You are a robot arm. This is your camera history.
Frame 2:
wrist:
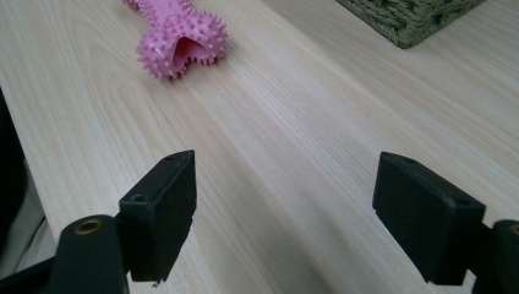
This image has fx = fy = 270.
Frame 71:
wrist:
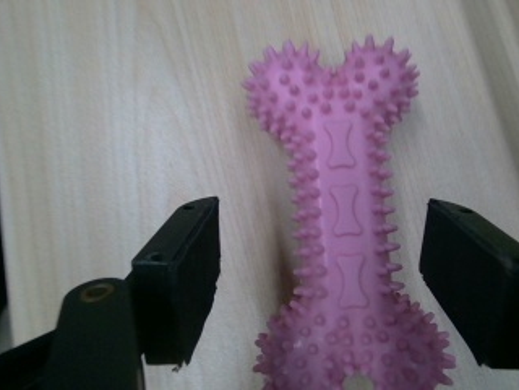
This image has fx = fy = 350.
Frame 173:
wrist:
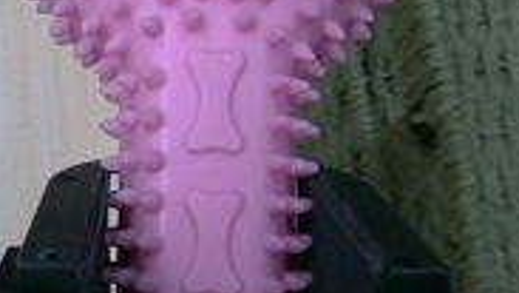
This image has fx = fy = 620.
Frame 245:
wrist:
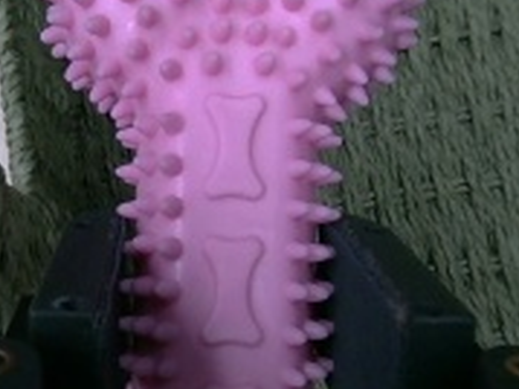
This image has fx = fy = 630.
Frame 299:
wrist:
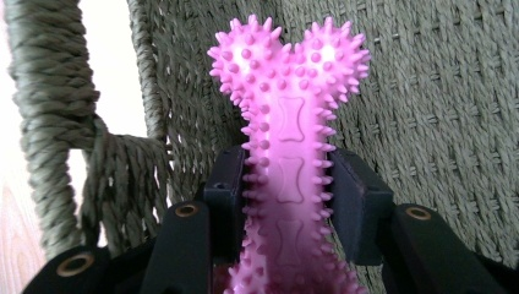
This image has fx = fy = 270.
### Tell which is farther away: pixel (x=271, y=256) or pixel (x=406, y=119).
pixel (x=406, y=119)

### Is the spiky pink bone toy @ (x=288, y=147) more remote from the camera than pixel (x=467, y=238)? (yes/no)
No

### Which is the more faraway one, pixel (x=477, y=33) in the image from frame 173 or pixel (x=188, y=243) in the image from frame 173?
pixel (x=477, y=33) in the image from frame 173

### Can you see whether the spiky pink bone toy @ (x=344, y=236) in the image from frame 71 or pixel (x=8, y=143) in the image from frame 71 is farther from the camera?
pixel (x=8, y=143) in the image from frame 71

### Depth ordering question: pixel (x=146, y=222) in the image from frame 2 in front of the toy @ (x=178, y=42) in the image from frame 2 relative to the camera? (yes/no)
Yes

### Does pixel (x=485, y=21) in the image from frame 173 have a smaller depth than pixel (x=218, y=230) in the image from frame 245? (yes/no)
No

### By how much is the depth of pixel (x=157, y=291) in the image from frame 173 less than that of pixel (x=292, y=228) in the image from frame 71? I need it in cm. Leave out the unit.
5.8

